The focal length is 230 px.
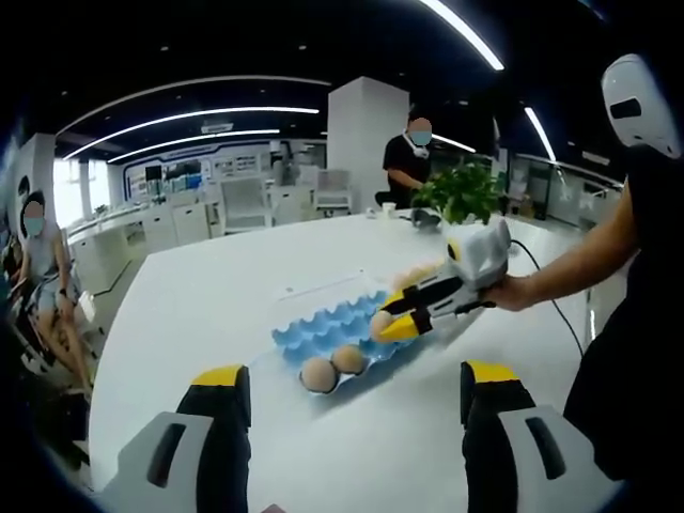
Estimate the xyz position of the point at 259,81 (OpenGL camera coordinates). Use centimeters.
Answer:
(-165.0, 323.0, -290.2)

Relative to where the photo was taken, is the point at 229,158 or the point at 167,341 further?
the point at 229,158

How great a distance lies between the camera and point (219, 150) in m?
5.790

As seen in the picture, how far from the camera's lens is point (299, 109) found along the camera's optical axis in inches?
177.47

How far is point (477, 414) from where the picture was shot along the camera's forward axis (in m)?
0.062

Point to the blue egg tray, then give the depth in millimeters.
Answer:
[321,333], 337 millimeters

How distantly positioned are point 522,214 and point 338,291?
6485mm

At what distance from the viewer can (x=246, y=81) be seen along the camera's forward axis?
277.2 centimetres

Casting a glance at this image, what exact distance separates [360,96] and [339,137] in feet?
2.826

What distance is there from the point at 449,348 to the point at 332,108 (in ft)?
14.143

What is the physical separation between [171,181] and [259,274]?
549.1cm

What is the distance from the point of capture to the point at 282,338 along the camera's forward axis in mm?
336

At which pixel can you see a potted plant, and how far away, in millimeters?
[463, 192], 745 millimeters

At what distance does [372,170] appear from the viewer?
3377mm

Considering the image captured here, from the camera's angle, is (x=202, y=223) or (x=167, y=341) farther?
(x=202, y=223)

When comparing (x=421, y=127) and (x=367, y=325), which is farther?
(x=421, y=127)

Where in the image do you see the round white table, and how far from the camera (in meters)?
(214,299), 0.461 meters

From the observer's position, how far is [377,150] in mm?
3296

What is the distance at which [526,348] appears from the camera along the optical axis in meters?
0.306

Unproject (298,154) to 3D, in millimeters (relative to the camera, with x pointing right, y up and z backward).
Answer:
(-1656, 3393, -6581)
